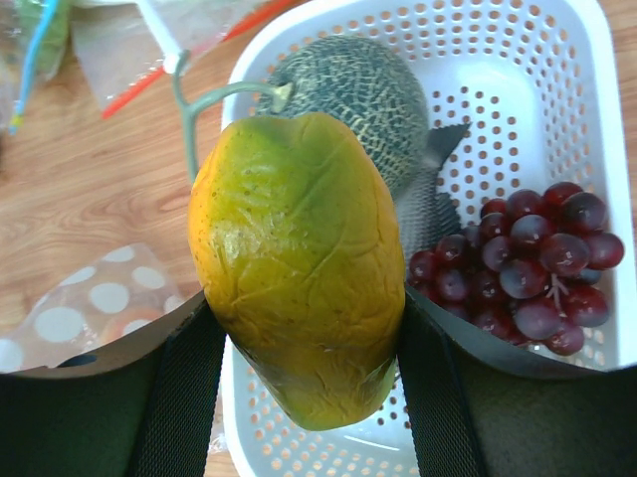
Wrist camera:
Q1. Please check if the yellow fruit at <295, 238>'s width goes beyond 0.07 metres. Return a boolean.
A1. False

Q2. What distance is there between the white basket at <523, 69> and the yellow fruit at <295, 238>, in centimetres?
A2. I get 26.6 centimetres.

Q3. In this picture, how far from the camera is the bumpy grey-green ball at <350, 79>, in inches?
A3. About 8.4 inches.

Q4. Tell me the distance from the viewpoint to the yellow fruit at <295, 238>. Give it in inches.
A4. It's roughly 3.6 inches from the lens.

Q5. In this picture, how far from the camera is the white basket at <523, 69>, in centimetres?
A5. I'd say 27.2 centimetres.

